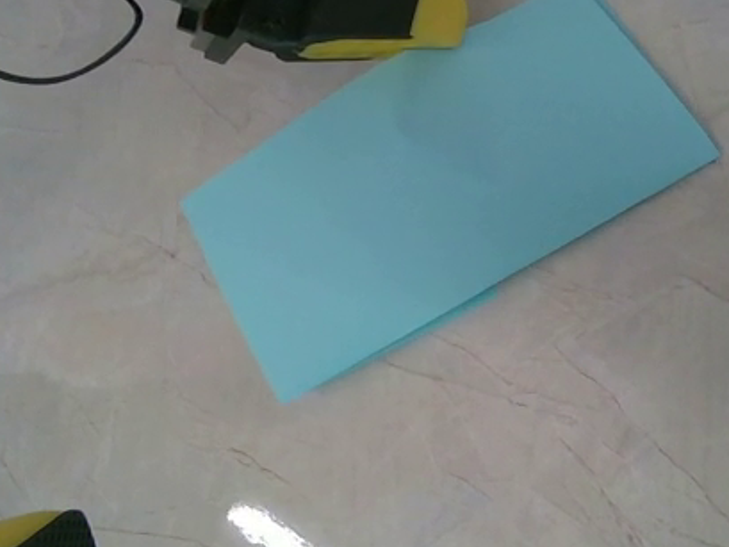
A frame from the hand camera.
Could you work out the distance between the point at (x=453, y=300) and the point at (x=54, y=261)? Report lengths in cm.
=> approx. 21.3 centimetres
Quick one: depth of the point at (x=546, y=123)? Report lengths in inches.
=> approx. 10.9 inches
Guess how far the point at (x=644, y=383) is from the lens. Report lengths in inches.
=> approx. 9.4 inches
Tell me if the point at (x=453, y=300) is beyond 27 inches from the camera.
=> no
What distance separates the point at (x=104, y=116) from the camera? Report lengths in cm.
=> approx. 37.8 centimetres
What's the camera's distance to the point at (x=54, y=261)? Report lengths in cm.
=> approx. 36.8 centimetres
